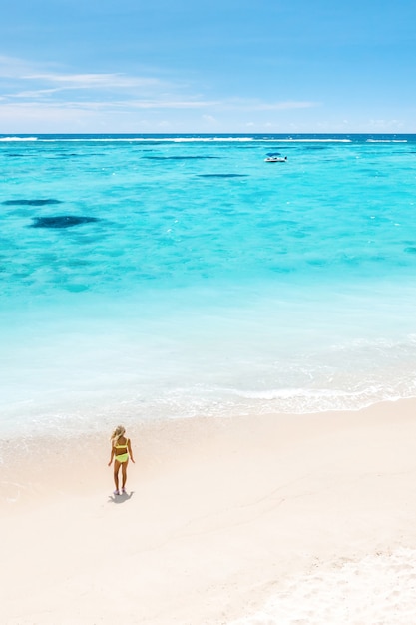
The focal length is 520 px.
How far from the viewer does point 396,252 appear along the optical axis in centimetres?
3084

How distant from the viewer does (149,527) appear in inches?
352

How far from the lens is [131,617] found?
6.98m

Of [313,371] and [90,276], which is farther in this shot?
[90,276]

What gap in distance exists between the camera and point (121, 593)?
7418 mm

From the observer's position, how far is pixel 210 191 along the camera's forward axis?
196ft

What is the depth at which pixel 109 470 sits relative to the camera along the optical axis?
10703 millimetres

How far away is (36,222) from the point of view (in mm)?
39719

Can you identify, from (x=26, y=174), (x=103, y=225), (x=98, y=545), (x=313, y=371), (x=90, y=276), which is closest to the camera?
(x=98, y=545)

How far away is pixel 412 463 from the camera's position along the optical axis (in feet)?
34.7

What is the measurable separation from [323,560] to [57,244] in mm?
28608

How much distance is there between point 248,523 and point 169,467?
2.54 metres

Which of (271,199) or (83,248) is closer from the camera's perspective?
(83,248)

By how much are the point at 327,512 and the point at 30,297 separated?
16.9 metres

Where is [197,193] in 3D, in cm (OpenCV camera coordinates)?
(-124, -1343, 5803)

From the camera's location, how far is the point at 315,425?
1222cm

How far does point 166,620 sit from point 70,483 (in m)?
4.16

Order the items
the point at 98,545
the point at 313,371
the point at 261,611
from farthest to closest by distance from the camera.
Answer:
the point at 313,371, the point at 98,545, the point at 261,611

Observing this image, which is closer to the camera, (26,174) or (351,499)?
(351,499)

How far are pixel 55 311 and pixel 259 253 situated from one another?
14.3 m

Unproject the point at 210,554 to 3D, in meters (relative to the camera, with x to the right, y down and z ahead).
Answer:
(0.05, 3.80, 8.10)

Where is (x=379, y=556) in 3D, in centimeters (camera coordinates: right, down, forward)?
(259, 368, 778)

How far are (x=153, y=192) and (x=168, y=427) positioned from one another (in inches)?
1951
